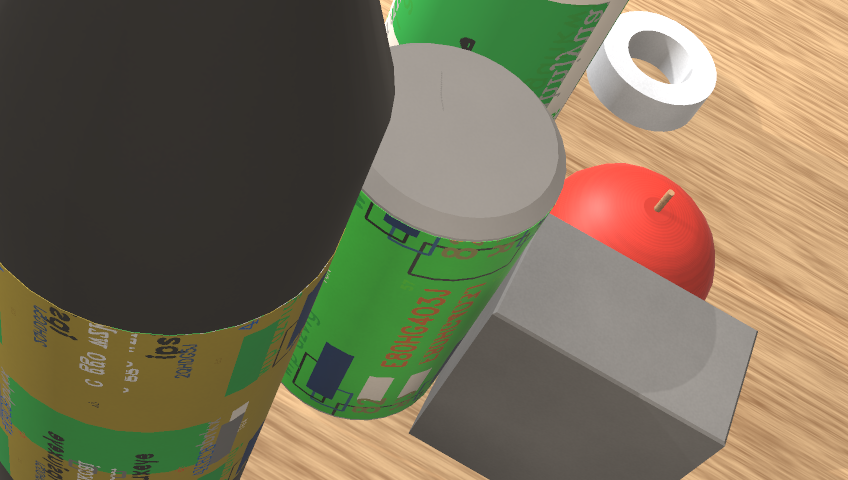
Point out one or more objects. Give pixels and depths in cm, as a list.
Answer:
- can (428, 232): 26.7 cm

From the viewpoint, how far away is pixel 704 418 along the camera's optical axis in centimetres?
29.8

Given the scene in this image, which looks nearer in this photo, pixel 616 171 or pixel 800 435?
pixel 616 171

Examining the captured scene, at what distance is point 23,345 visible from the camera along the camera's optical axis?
8.37 inches

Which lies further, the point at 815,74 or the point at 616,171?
the point at 815,74

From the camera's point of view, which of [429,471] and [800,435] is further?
[800,435]

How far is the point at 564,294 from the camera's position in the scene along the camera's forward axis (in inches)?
12.11

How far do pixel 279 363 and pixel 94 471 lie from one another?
53mm

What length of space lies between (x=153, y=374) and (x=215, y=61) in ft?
0.26

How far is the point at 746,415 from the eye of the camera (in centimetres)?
41.2

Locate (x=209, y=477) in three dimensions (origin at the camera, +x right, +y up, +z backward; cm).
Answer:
(-5.5, -6.1, -27.4)

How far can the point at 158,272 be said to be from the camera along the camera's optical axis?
0.18 m

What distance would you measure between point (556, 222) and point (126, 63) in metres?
0.19

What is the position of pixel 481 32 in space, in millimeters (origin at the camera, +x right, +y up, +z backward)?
(21, 76, -389)

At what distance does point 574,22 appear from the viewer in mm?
382

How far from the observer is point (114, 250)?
173 mm

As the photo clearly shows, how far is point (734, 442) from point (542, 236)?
0.468 ft

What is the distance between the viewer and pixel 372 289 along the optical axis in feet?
0.96
